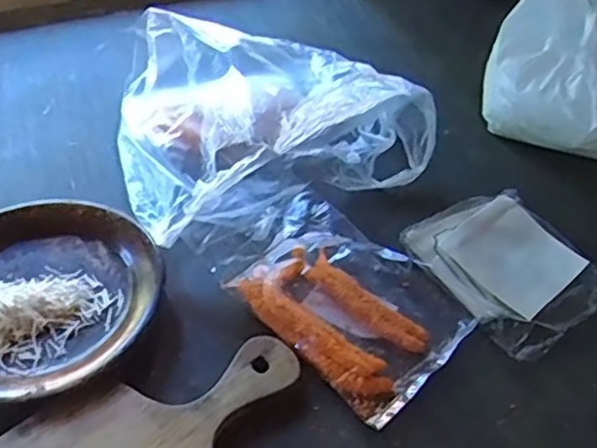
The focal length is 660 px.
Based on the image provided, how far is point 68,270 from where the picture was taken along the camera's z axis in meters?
0.550

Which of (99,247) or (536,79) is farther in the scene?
(536,79)

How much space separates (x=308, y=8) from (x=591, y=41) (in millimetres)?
427

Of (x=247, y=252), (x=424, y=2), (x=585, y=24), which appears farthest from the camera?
(x=424, y=2)

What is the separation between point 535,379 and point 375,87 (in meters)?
0.311

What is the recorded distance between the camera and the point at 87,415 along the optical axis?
458mm

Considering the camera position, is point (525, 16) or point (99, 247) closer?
point (99, 247)

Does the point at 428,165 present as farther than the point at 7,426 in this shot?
Yes

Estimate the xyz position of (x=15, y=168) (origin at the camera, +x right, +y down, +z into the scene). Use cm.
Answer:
(-27.1, -5.4, 64.4)

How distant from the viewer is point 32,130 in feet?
2.252

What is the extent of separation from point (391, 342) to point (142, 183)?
0.895 feet

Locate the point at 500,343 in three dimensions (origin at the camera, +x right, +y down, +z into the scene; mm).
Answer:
(160, 95, 514)

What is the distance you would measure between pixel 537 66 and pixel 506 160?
4.19 inches

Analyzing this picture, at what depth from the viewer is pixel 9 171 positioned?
64.0 cm

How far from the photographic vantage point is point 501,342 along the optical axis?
0.515 m

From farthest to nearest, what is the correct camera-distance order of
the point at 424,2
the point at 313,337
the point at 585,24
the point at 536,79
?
1. the point at 424,2
2. the point at 536,79
3. the point at 585,24
4. the point at 313,337

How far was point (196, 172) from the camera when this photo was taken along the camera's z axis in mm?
600

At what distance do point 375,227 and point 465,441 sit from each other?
0.706 feet

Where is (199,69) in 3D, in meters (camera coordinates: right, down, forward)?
(-0.098, -0.153, 0.655)

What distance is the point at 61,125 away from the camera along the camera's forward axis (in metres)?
0.695

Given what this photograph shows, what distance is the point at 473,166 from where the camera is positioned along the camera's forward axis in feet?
2.202

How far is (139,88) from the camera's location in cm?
68.4

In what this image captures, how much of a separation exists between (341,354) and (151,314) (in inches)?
5.84
